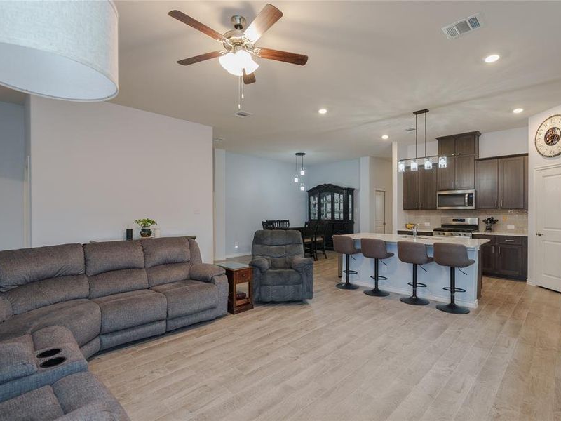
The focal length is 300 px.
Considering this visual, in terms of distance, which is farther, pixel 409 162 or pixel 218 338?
pixel 409 162

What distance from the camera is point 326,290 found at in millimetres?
4872

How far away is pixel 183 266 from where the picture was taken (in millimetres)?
3830

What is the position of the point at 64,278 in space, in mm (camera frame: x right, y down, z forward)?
(-2119, 667, 3000)

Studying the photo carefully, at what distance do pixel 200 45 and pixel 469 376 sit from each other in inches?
152

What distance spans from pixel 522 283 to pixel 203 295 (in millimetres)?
5487

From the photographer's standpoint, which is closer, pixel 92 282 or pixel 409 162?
pixel 92 282

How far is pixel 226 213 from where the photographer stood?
8117 mm

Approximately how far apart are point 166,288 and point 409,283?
3.41 meters

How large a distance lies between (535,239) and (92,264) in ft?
21.7

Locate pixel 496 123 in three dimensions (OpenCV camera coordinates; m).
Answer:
(3.96, -1.59, 5.25)

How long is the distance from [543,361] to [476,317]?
1057 mm

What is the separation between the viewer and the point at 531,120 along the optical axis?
493cm

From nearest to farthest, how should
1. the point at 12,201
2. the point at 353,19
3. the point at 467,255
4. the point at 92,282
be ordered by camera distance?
the point at 353,19, the point at 92,282, the point at 467,255, the point at 12,201

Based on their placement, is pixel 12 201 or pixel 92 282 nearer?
pixel 92 282

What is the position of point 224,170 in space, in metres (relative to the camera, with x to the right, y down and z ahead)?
(-1.46, -1.05, 7.88)

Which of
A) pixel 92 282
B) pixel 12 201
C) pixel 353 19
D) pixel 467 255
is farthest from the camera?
pixel 12 201

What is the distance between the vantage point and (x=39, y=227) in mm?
3971

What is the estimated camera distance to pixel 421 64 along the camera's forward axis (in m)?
3.22

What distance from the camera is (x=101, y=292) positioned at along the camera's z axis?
310 centimetres

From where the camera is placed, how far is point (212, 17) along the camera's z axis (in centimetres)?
257

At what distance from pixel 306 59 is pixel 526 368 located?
10.6 feet

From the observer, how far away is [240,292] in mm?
4027
